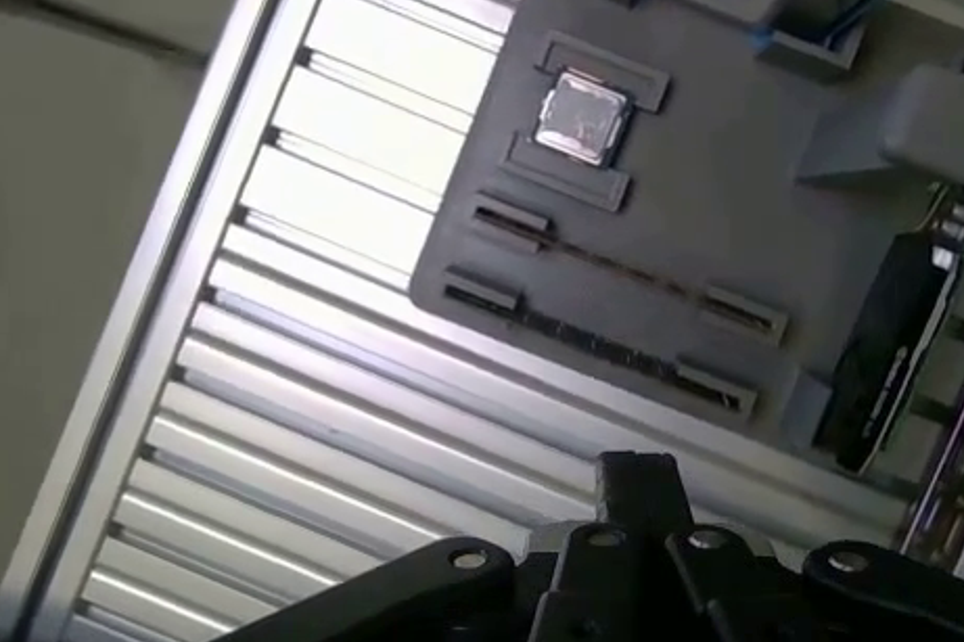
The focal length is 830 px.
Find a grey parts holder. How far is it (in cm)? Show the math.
Pixel: (672, 266)
Edges: (616, 383), (753, 34)
Size in the image = sqrt((753 - 616)^2 + (383 - 34)^2) = 375 px
True size ≈ 16.7 cm
Depth = focal length * true size / size in the image = 830 * 16.7 / 375 = 37.0 cm
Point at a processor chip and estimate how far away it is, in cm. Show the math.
Pixel: (584, 116)
Edges: (545, 102), (618, 133)
Size in the image = sqrt((618 - 545)^2 + (133 - 102)^2) = 79 px
True size ≈ 3.4 cm
Depth = focal length * true size / size in the image = 830 * 3.4 / 79 = 35.7 cm
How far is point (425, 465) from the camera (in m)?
0.381
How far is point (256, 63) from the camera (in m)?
0.381
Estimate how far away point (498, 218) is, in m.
0.350
